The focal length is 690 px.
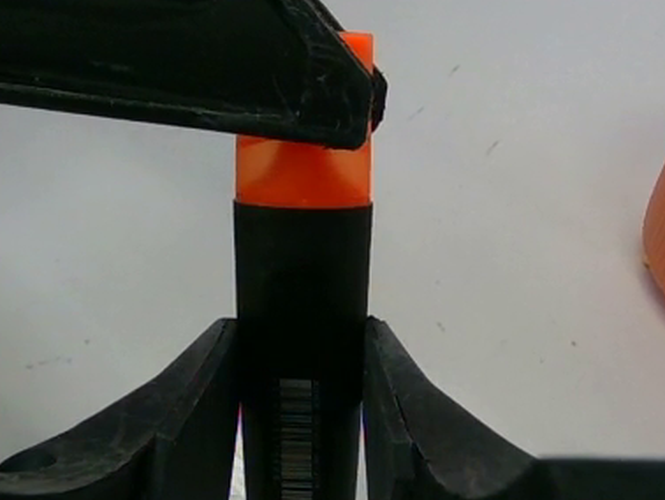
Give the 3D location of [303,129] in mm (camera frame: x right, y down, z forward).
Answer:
(-5, -21, 121)

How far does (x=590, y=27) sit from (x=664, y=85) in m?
0.085

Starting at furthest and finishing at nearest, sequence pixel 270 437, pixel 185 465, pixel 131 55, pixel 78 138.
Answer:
pixel 78 138
pixel 270 437
pixel 131 55
pixel 185 465

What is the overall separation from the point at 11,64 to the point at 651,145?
47.1 centimetres

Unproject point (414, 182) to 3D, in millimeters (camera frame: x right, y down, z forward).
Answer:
(57, -47, 484)

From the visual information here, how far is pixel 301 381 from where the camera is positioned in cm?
14.2

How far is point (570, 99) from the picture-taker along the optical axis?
52.2 centimetres

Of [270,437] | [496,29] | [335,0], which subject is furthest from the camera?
[335,0]

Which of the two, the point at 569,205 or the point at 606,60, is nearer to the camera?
the point at 569,205

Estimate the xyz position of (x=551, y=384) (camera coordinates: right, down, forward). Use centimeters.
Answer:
(12.3, 7.6, 38.9)

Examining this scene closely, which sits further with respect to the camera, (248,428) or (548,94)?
(548,94)

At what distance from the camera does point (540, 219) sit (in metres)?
0.458

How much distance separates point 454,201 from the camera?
47.2 centimetres

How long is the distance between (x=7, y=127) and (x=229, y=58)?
49.4 cm

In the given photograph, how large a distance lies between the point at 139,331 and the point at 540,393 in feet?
0.792

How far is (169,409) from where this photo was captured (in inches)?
3.69

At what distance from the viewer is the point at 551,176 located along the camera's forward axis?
47.9cm

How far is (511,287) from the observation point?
1.407 ft

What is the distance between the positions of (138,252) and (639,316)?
0.320 meters

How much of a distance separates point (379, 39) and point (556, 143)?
0.177 meters

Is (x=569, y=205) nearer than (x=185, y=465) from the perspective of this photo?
No

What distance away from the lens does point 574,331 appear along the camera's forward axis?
408mm

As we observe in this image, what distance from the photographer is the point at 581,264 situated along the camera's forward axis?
1.425 ft
